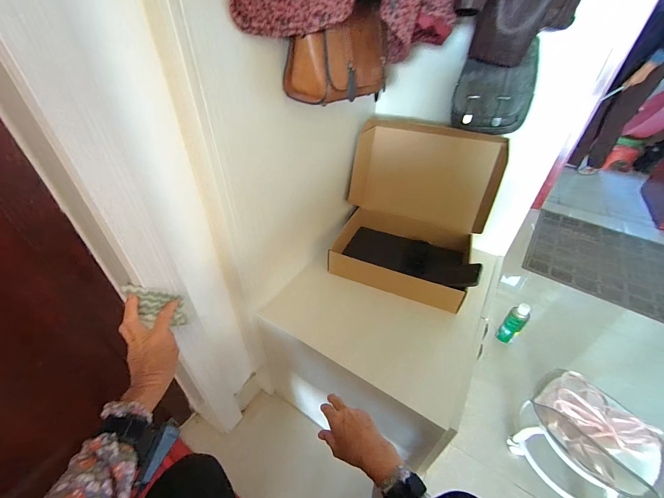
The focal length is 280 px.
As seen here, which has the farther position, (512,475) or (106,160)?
(512,475)

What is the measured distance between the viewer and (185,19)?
0.343m

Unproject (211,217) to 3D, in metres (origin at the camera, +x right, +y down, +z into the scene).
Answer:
(-0.226, -0.059, 0.525)

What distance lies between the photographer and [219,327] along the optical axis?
0.663 meters

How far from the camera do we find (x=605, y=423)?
0.700 meters

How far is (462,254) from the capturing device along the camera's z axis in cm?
78.4

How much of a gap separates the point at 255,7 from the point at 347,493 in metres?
1.035

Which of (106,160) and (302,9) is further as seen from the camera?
(302,9)

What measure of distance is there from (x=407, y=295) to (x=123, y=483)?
62.9cm

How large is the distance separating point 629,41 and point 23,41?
2.425 meters

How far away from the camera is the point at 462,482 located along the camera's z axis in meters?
0.916

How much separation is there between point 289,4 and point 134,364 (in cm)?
59.2

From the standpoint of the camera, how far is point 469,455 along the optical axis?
917 millimetres

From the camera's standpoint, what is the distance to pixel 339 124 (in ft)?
2.395

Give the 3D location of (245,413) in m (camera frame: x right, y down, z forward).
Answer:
(-0.286, 0.543, 0.924)

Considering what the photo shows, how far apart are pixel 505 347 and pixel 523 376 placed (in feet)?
0.375

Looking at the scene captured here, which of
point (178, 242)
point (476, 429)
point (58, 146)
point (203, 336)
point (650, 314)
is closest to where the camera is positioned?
point (58, 146)

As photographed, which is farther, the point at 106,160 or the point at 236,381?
the point at 236,381

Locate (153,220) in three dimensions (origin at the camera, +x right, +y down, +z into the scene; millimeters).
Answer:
(-288, -46, 450)

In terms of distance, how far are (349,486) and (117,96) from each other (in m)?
0.946

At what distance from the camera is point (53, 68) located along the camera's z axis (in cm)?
29.0

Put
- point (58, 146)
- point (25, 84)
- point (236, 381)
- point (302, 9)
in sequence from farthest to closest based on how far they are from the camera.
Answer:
point (236, 381)
point (302, 9)
point (58, 146)
point (25, 84)

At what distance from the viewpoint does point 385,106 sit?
33.21 inches
